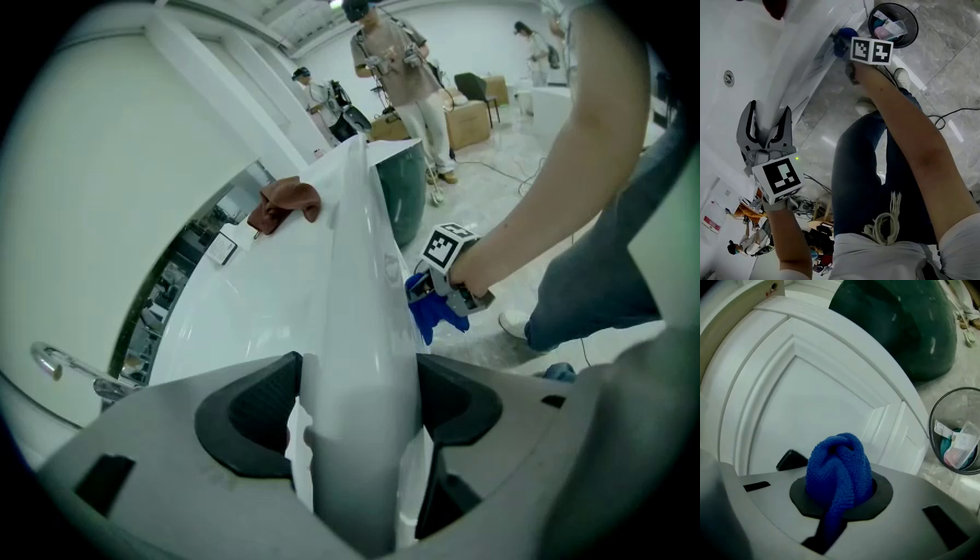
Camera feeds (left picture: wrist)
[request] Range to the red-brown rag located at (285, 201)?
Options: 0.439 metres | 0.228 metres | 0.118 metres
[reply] 0.228 metres
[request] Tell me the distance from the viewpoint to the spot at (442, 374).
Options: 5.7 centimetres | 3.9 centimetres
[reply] 5.7 centimetres
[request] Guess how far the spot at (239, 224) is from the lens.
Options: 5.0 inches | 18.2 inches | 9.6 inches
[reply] 18.2 inches
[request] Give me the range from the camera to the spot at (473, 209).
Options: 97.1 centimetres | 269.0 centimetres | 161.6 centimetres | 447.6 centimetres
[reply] 97.1 centimetres
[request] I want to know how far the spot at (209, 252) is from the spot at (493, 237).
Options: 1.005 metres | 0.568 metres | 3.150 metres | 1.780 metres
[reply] 0.568 metres
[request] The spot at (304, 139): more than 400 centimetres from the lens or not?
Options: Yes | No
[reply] No
